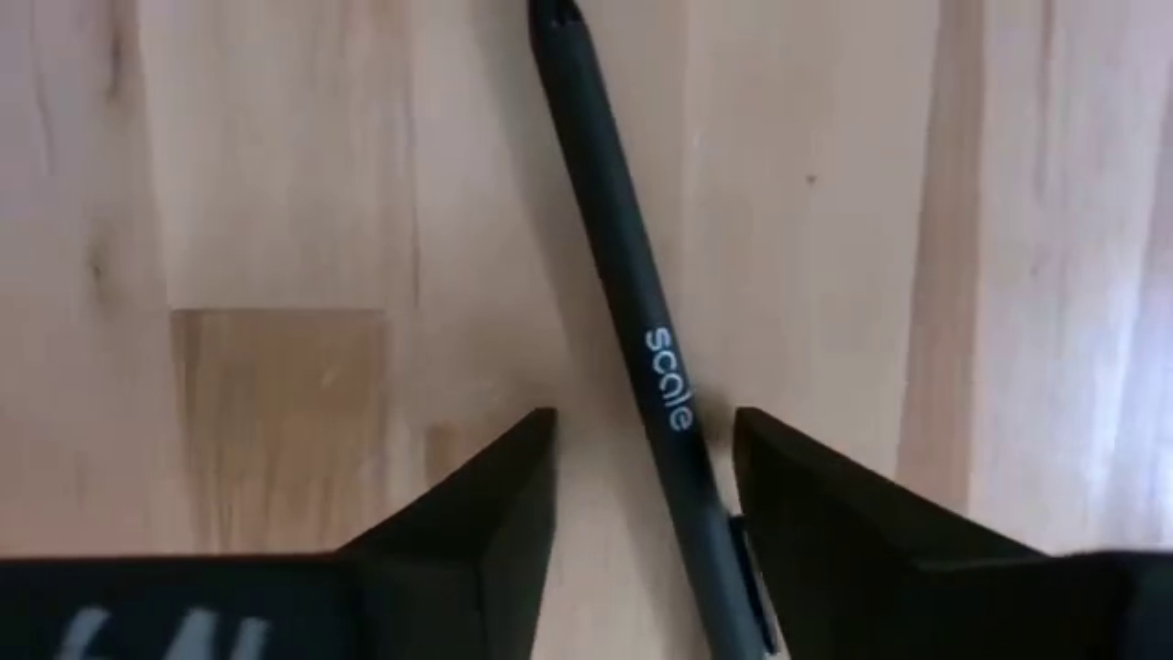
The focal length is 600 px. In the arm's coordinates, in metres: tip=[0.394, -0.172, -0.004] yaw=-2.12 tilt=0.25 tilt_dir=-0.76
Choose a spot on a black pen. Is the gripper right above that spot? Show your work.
Black pen: at (624, 275)
Where the gripper would land: (652, 432)
Gap right in the image ≈ -0.007 m
Gap up in the image ≈ 0.029 m
Image right, in the arm's axes = (cos(yaw), sin(yaw)) = (cos(-2.12), sin(-2.12)) = (-0.522, -0.853)
Image up, in the arm's axes = (-sin(yaw), cos(yaw)) = (0.853, -0.522)
Move = gap right × image right + gap up × image up = -0.007 × (-0.522, -0.853) + 0.029 × (0.853, -0.522) = (0.028, -0.009) m
Goal = tip + move = (0.394, -0.172) + (0.028, -0.009) = (0.422, -0.181) m
Distance to move = √(0.028² + (-0.009)²) = 0.029 m
Lined up (within 0.02 m)? 0.029 ≥ 0.02, so no
